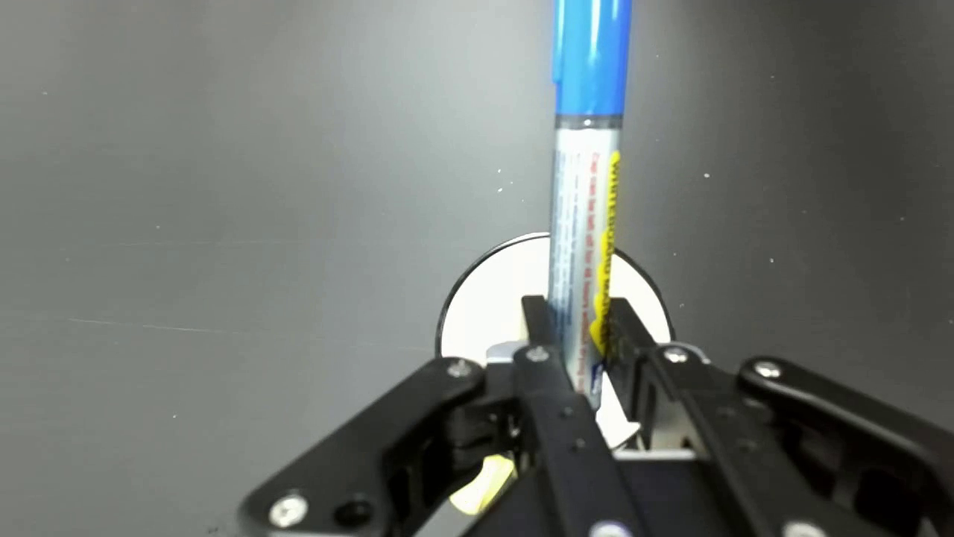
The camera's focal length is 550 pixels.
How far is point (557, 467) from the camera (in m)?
0.084
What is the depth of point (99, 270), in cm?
37.1
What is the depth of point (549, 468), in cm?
8.4
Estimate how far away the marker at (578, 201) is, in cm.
14.4
